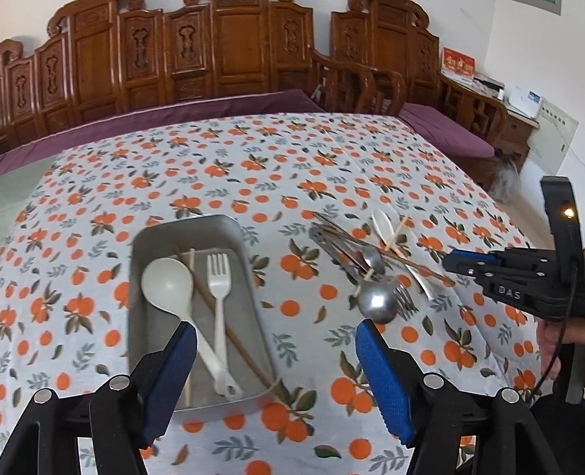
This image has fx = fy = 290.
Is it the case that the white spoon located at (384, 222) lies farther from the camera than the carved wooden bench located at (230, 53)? No.
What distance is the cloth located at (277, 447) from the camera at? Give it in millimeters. About 195 millimeters.
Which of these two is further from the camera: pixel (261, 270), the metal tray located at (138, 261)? Pixel (261, 270).
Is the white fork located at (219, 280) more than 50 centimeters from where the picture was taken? No.
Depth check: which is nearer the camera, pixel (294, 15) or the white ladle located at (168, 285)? The white ladle located at (168, 285).
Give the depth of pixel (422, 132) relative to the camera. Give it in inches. About 38.7 inches.
